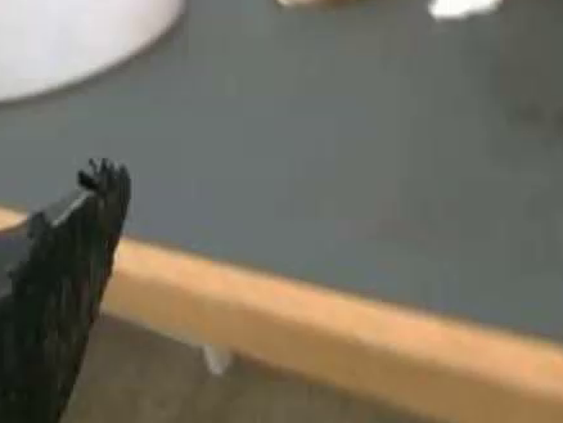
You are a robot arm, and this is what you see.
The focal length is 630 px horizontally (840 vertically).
(1) Answer this for the image: the spot at pixel [297, 241] closer to the camera than the spot at pixel [410, 79]?
Solution: Yes.
(2) What's the as-the-crow-flies distance from the spot at pixel [410, 79] to the spot at pixel [73, 63] (inches)? Roughly is fine.
Solution: 9
(3) Need the closer of the spot at pixel [153, 284] and the spot at pixel [501, 379] to the camera.
Solution: spot at pixel [501, 379]
(4) Please compute the straight-line distance between the spot at pixel [297, 241] and the spot at pixel [501, 379]. I need it in inches. Roughly is fine.
Solution: 4
(5) Next, the distance between the spot at pixel [211, 419] and the spot at pixel [456, 183]. I need it in inches. Roughly is fine.
Solution: 43
